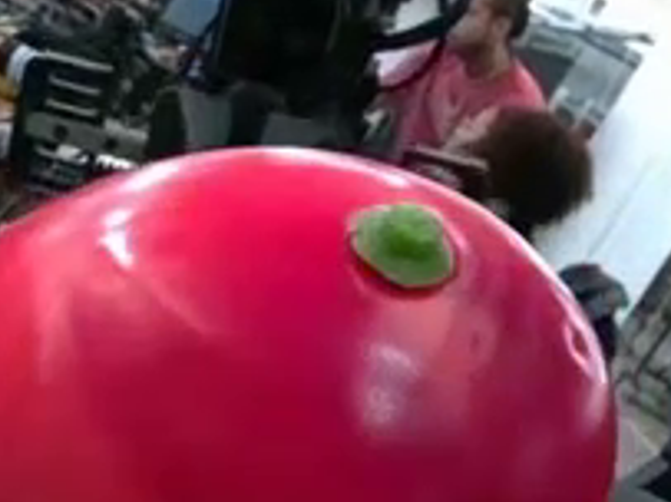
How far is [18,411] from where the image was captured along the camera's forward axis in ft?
0.237

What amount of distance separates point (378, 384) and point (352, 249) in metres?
0.010

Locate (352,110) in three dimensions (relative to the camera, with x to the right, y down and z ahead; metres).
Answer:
(0.005, -0.060, 0.475)

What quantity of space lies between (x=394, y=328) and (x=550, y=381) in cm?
1.3

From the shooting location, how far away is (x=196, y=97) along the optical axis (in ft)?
1.467

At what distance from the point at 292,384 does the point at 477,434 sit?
0.013 m

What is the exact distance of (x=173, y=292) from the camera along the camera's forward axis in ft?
0.244

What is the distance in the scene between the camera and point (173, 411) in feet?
0.234

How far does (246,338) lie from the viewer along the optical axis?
0.073 meters

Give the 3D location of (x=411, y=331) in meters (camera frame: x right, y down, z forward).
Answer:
(0.005, 0.006, 0.077)

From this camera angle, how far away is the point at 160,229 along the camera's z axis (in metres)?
0.078

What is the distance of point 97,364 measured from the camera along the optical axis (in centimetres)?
7.2

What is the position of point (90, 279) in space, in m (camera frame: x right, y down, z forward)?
(-0.018, 0.002, 0.076)

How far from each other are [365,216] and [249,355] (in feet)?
0.047

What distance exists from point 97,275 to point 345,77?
15.78 inches

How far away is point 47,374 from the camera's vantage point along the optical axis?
7.3cm

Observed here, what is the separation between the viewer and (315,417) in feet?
0.238
